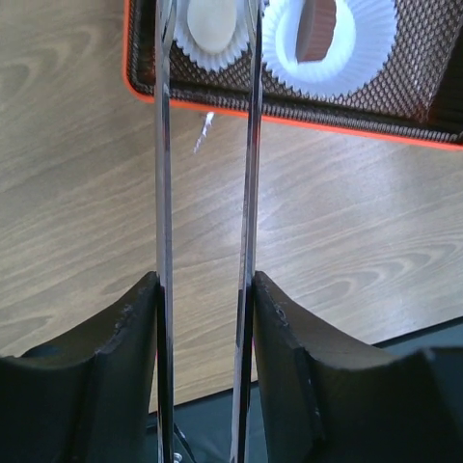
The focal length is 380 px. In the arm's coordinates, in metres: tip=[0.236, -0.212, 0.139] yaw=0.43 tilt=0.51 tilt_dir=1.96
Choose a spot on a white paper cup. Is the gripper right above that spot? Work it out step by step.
White paper cup: pixel (366, 28)
Going straight down, the gripper lands at: (203, 193)
Error right in the picture ≈ 0.091 m
Error up in the picture ≈ 0.101 m
Picture right, in the arm's axes = (cos(yaw), sin(yaw)) = (cos(0.43), sin(0.43)) = (0.909, 0.417)
Picture up, in the arm's axes = (-sin(yaw), cos(yaw)) = (-0.417, 0.909)
Move = error right * picture right + error up * picture up = 0.091 * (0.909, 0.417) + 0.101 * (-0.417, 0.909) = (0.041, 0.130) m
New position = tip + move = (0.236, -0.212) + (0.041, 0.130) = (0.277, -0.082) m
Length of the move = sqrt(0.041^2 + 0.130^2) = 0.136 m
Lined up (within 0.02 m)? 0.136 >= 0.02, so no
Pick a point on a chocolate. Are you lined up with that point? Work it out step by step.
Chocolate: pixel (316, 24)
Going straight down, the gripper lands at: (203, 193)
Error right in the picture ≈ 0.065 m
Error up in the picture ≈ 0.103 m
Picture right, in the arm's axes = (cos(yaw), sin(yaw)) = (cos(0.43), sin(0.43)) = (0.909, 0.417)
Picture up, in the arm's axes = (-sin(yaw), cos(yaw)) = (-0.417, 0.909)
Move = error right * picture right + error up * picture up = 0.065 * (0.909, 0.417) + 0.103 * (-0.417, 0.909) = (0.016, 0.121) m
New position = tip + move = (0.236, -0.212) + (0.016, 0.121) = (0.252, -0.091) m
Length of the move = sqrt(0.016^2 + 0.121^2) = 0.122 m
Lined up (within 0.02 m)? 0.122 >= 0.02, so no
